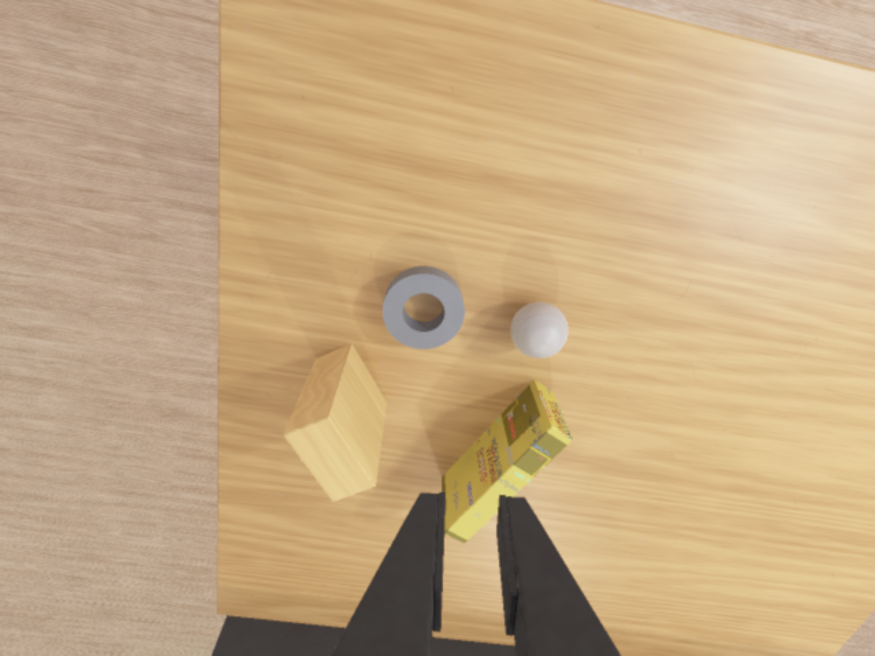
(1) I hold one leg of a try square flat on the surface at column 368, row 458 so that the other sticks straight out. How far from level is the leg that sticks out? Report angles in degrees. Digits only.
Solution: 0
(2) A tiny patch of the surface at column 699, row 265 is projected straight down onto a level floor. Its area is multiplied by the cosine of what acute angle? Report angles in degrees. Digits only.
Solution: 0
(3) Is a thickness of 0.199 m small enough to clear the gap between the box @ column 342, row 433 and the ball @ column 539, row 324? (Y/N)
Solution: N
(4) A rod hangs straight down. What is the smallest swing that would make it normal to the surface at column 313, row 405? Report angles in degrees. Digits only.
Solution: 90
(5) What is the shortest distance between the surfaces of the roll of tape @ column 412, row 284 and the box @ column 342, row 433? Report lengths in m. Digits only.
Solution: 0.038
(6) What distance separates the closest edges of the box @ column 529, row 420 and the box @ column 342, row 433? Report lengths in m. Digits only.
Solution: 0.089
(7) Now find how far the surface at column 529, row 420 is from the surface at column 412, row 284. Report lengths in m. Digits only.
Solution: 0.142
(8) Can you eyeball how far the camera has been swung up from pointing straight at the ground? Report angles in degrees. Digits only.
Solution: 25
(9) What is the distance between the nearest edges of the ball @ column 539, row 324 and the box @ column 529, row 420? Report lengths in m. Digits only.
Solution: 0.035
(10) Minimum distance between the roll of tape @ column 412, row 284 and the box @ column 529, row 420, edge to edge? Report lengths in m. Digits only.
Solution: 0.086
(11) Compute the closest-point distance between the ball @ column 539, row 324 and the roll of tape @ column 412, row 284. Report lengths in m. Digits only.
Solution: 0.037
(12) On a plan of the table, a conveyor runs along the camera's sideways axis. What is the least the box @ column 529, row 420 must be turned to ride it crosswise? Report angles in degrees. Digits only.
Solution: 39
